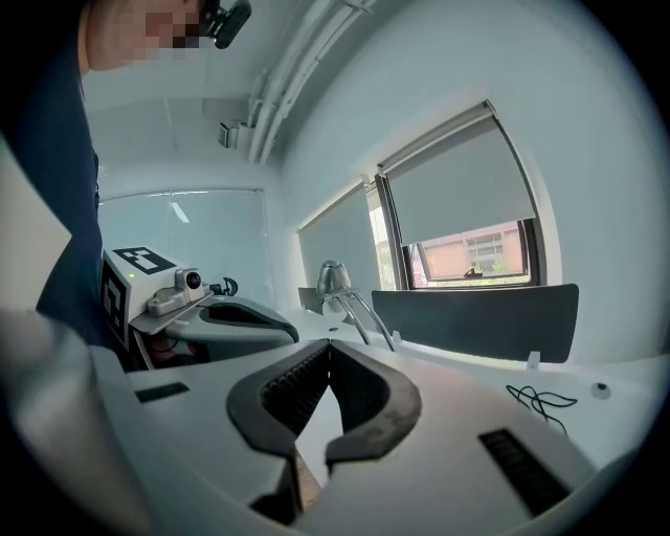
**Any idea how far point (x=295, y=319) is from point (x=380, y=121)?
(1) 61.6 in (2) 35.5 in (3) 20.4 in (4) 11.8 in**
(1) 61.6 in

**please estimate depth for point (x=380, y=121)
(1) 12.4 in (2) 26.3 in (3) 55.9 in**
(2) 26.3 in

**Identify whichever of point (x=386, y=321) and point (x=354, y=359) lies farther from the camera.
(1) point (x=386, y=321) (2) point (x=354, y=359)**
(1) point (x=386, y=321)

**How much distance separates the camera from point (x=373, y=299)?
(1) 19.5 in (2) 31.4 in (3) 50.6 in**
(2) 31.4 in

